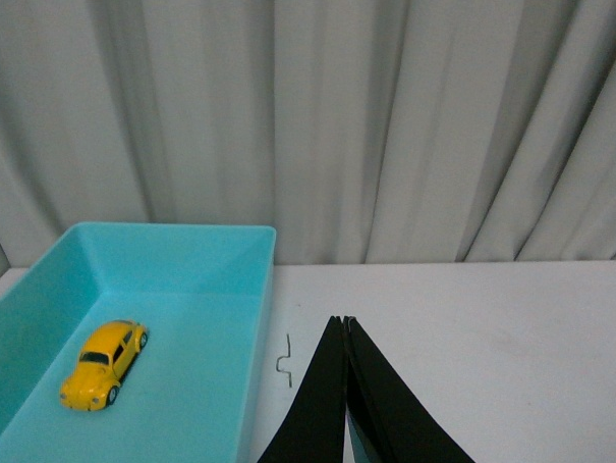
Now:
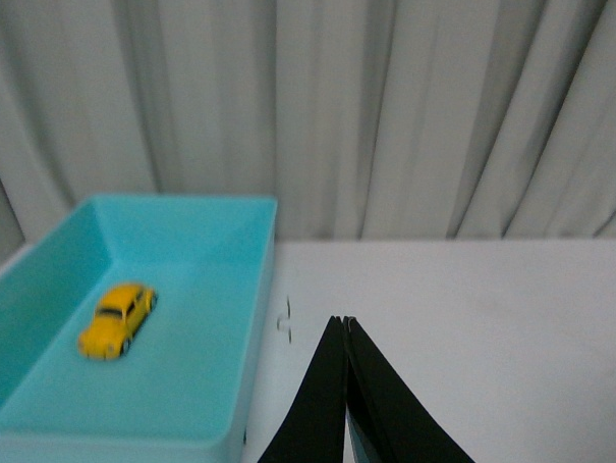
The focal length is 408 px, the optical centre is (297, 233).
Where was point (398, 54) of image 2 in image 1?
[408, 71]
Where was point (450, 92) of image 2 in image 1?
[464, 111]
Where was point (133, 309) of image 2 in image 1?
[121, 352]
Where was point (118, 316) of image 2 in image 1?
[104, 362]
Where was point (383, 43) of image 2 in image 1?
[391, 58]
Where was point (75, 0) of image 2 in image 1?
[53, 16]
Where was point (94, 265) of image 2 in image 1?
[80, 298]
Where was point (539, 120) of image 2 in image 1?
[559, 139]
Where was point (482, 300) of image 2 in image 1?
[496, 334]
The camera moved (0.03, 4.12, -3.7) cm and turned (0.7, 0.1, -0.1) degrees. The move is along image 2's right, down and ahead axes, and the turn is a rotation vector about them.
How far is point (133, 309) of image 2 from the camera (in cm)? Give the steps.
Match in image 1: (121, 352)
Lens distortion: small
Corrected for the turn = (121, 352) rotated by (-0.7, -0.1, 0.1) degrees = (119, 357)
Shift in y = 357 - 309 = 48 px
Pixels from centre = 357 - 233 = 124 px
Depth = (focal length · move down - pixels from centre · move ahead) / shift = (408 · 4.12 - 124 · (-3.7)) / 48 = (1680.96 - (-458.8)) / 48 = 2139.76 / 48 = 44.6 cm
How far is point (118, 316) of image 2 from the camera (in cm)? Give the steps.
Match in image 1: (104, 362)
Lens distortion: small
Corrected for the turn = (104, 362) rotated by (-0.7, -0.1, 0.1) degrees = (102, 367)
Shift in y = 367 - 316 = 51 px
Pixels from centre = 367 - 233 = 134 px
Depth = (focal length · move down - pixels from centre · move ahead) / shift = (408 · 4.12 - 134 · (-3.7)) / 51 = (1680.96 - (-495.8)) / 51 = 2176.76 / 51 = 42.7 cm
